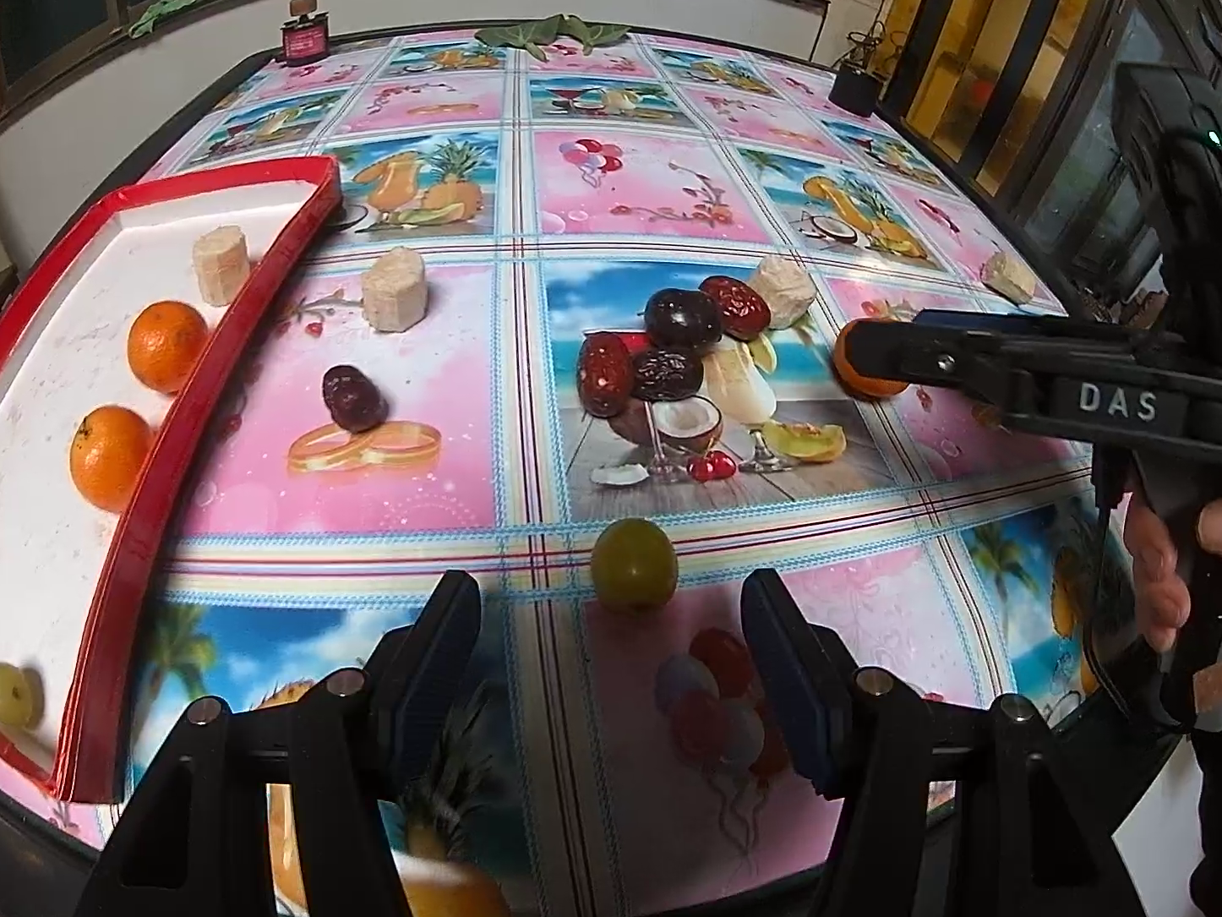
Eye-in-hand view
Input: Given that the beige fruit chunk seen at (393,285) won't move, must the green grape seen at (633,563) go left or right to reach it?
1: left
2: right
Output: 1
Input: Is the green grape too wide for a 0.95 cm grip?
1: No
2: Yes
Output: 2
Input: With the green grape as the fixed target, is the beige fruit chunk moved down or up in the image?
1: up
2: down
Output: 2
